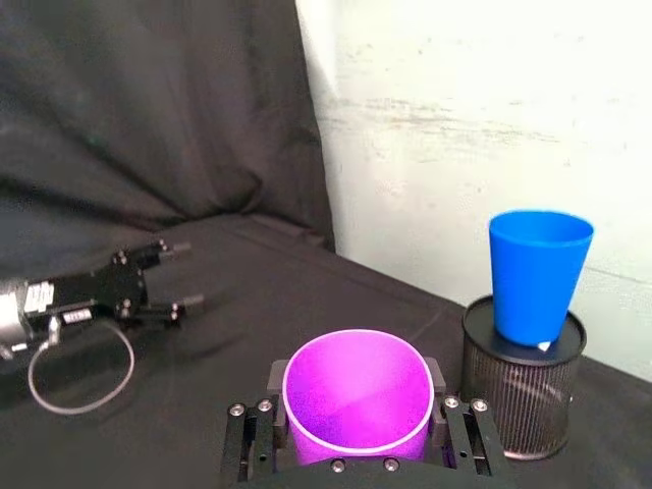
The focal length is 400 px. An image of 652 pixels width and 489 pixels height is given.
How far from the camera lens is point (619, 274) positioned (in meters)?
0.59

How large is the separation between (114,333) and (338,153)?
0.66 meters

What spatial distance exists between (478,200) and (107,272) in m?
0.61

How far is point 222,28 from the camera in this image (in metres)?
0.70

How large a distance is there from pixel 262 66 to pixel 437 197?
16.60 inches

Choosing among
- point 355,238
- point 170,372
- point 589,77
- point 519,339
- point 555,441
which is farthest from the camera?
point 355,238

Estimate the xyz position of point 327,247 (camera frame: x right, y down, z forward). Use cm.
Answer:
(0.5, 0.5, 97.7)

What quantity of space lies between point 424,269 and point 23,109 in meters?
0.80

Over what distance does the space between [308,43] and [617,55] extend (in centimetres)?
63.8

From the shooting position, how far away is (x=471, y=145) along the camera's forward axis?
700 mm

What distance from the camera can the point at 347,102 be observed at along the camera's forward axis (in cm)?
89.9

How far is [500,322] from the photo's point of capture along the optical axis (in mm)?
287

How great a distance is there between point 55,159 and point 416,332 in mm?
648

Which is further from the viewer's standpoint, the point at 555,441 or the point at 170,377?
the point at 170,377

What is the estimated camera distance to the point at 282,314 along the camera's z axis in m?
0.52

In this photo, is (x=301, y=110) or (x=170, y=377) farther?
(x=301, y=110)

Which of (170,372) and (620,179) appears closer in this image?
(170,372)

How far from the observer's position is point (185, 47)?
2.286 ft

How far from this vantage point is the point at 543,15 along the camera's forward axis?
1.784 ft

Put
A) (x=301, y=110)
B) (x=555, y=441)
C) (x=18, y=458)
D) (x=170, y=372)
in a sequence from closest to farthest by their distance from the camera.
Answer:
(x=555, y=441) < (x=18, y=458) < (x=170, y=372) < (x=301, y=110)

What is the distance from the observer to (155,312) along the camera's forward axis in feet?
1.22

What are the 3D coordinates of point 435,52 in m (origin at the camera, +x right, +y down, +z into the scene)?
(0.191, -0.333, 0.689)

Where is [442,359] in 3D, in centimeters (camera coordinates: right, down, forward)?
(12.1, 11.8, 41.3)
